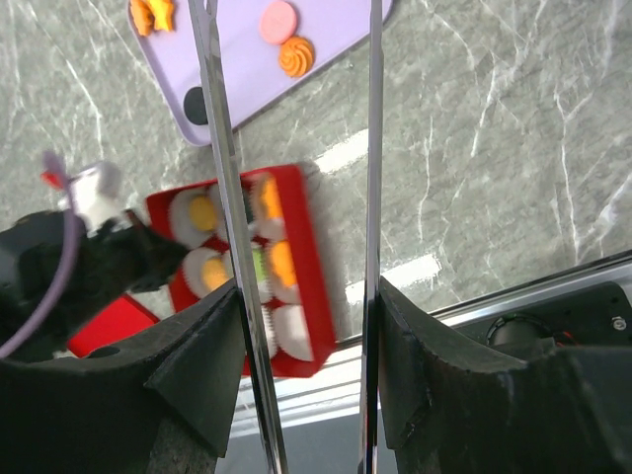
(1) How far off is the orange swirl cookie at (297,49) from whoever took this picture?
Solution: The depth is 41.5 cm.
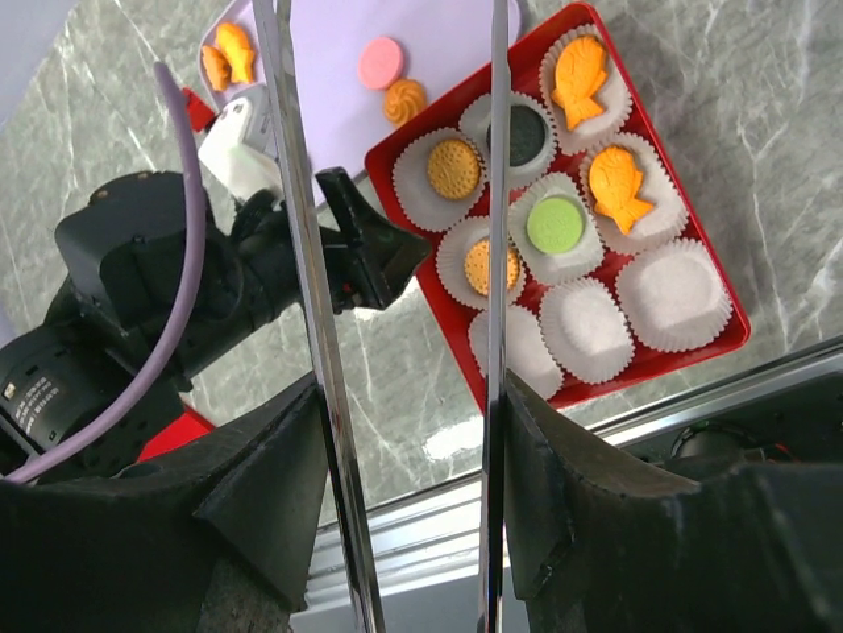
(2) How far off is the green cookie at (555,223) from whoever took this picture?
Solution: The depth is 41.2 cm.
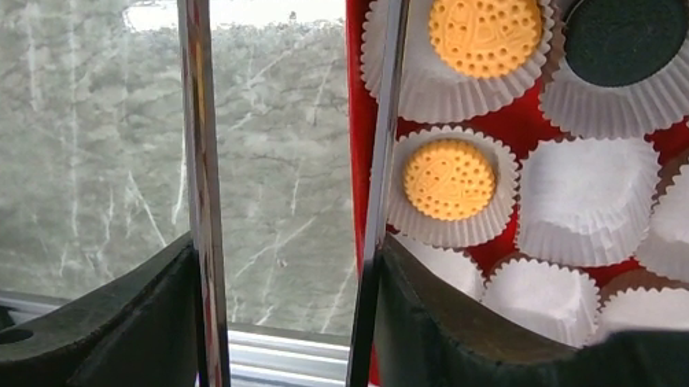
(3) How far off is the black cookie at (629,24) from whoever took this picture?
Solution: The depth is 21.6 cm.
